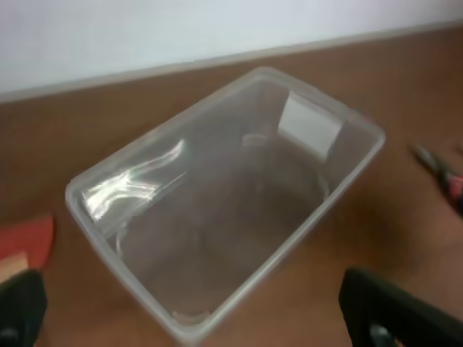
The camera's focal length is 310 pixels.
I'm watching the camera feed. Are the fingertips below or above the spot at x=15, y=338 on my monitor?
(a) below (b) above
(b)
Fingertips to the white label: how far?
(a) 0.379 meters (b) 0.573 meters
(a)
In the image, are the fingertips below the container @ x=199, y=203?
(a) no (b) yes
(b)
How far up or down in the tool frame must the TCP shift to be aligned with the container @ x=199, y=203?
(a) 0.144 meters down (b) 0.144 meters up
(a)
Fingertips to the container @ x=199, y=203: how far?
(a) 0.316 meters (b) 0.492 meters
(a)
